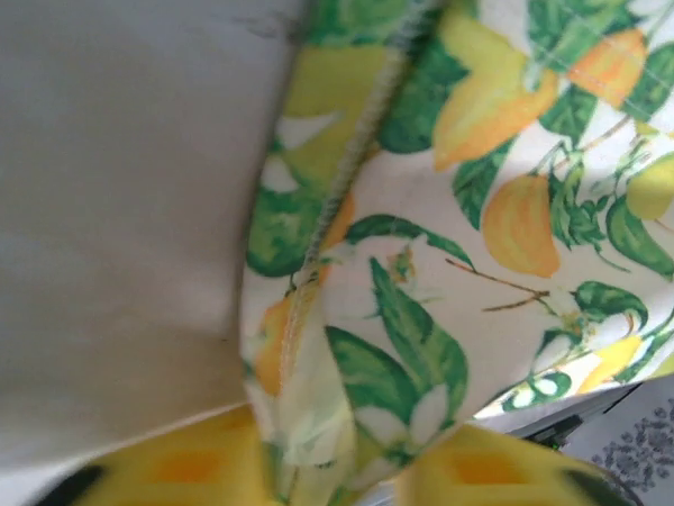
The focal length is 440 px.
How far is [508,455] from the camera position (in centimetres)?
6.9

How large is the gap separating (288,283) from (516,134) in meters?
0.044

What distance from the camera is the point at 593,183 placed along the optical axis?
92 mm

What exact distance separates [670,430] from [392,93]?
2.457 feet

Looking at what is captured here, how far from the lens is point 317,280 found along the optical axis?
6.9cm

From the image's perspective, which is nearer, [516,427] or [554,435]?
[516,427]

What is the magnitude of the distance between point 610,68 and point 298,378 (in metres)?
0.072

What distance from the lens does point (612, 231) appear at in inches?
4.00

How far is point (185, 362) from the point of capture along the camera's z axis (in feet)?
0.243

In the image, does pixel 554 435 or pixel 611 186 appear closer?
pixel 611 186

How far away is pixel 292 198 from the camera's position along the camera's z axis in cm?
6.1

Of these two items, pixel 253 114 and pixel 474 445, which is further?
pixel 474 445

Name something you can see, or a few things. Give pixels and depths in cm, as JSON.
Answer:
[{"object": "yellow skirt", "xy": [539, 271], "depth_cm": 8.8}]

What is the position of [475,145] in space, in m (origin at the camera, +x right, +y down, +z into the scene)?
(0.022, -0.017, 0.070)

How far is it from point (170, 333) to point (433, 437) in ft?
0.150

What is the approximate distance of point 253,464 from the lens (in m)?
0.068

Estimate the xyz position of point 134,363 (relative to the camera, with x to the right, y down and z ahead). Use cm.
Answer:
(-3.2, 1.7, 6.8)

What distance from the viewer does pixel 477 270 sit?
8.0 cm
